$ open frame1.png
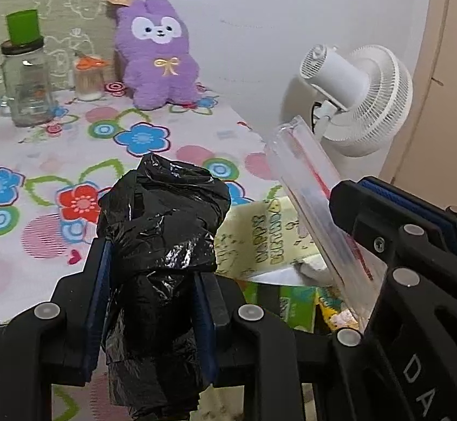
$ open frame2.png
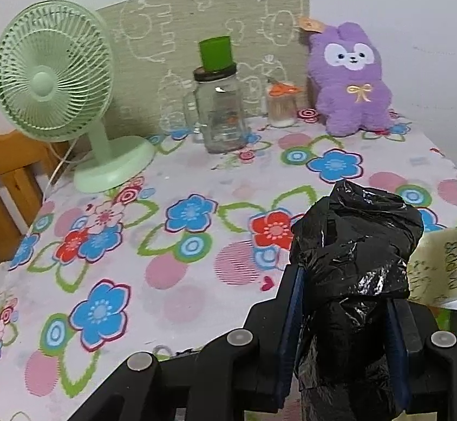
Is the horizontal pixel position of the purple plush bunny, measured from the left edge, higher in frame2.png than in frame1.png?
Yes.
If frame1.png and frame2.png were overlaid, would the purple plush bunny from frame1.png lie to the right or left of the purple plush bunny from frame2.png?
Left.
